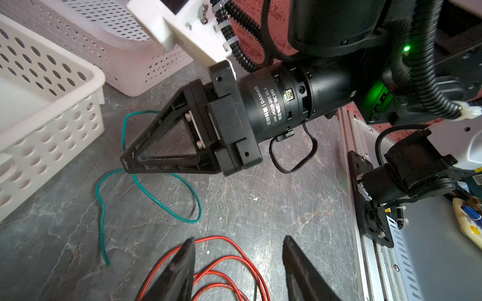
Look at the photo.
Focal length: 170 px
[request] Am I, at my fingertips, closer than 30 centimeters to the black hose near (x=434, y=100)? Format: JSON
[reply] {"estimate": true}
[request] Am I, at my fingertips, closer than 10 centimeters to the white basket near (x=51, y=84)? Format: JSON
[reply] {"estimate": false}
